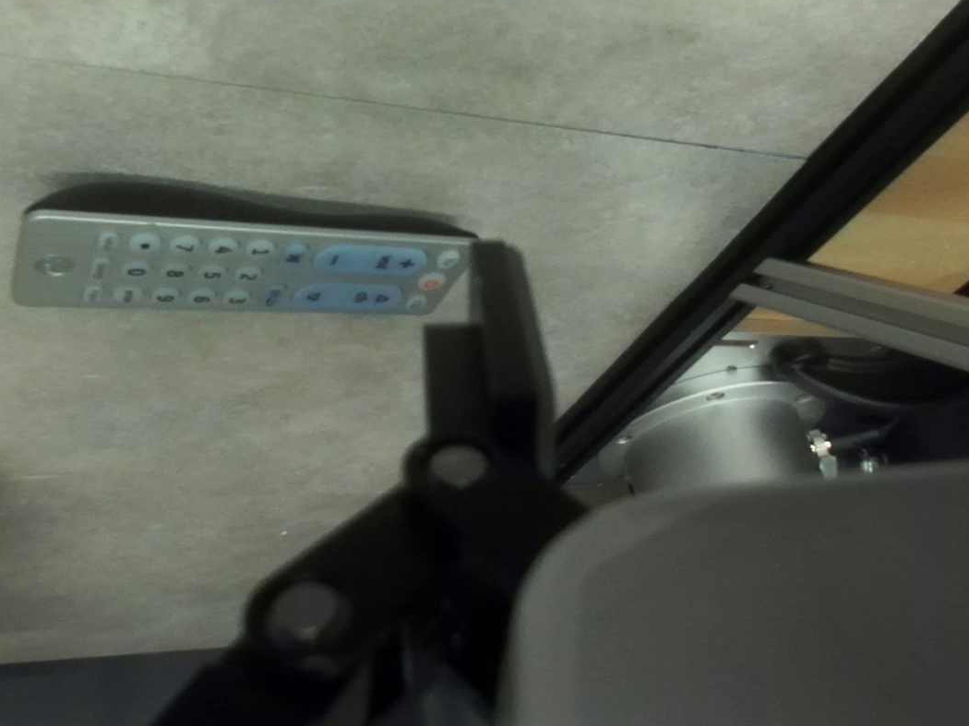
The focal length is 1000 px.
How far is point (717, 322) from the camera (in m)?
0.43
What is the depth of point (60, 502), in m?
0.52
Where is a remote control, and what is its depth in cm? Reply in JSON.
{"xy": [131, 244], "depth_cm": 30.3}
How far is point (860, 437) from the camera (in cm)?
52.0
